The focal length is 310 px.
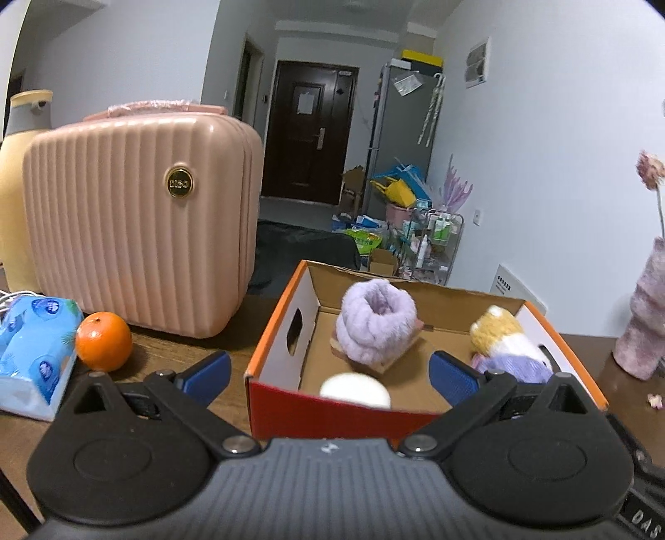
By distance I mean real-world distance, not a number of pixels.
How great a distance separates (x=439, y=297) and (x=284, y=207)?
4024 mm

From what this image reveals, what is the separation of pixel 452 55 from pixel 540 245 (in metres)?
2.08

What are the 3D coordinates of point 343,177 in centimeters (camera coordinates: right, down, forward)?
(17.7, -142.5, 426.9)

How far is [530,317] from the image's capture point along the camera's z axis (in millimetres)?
360

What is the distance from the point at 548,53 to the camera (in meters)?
0.82

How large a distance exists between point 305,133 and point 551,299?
403.8 centimetres

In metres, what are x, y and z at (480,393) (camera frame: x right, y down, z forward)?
(0.045, 0.035, 0.081)

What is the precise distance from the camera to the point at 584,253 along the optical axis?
2.466 feet

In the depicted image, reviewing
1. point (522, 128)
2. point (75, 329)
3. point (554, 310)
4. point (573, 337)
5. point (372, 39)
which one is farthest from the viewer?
point (372, 39)

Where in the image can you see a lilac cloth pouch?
(513, 368)

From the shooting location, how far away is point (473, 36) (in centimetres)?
157.3

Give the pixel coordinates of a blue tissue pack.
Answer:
[33,349]

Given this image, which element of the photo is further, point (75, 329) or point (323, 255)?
point (323, 255)

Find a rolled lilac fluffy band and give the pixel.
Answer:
(374, 320)

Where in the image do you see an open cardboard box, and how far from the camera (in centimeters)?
(274, 328), 25.3 centimeters

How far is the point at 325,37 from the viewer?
11.265ft

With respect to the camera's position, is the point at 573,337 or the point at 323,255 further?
the point at 323,255

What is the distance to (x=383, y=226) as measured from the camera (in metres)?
2.66

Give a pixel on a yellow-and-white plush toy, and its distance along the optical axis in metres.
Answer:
(505, 332), 0.293 metres

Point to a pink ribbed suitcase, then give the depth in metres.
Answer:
(141, 220), 0.247 metres

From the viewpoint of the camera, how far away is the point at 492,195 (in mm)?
1435

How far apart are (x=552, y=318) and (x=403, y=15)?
3578mm

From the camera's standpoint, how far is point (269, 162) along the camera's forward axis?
4.32m
